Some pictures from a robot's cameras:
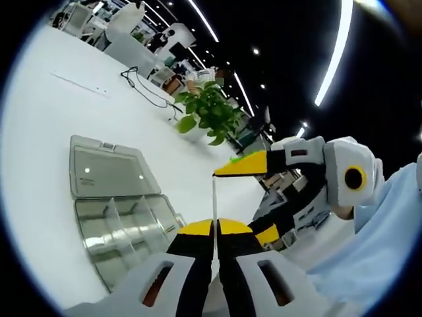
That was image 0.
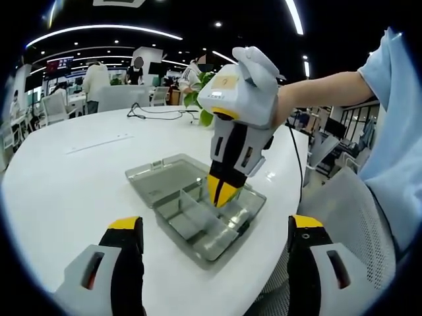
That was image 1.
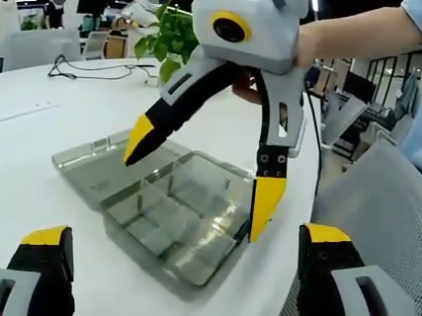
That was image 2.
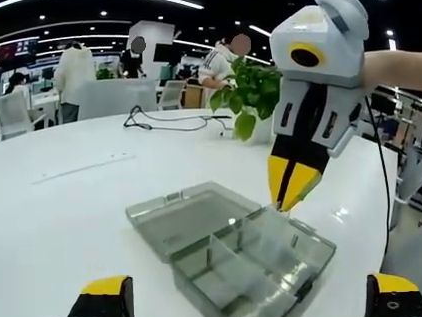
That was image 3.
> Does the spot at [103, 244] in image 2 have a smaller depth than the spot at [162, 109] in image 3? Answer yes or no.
yes
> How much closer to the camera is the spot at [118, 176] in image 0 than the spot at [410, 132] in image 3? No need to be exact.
290 cm
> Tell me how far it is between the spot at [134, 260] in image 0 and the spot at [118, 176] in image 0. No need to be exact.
roughly 14 cm
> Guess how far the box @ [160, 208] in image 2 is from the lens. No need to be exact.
roughly 21 cm
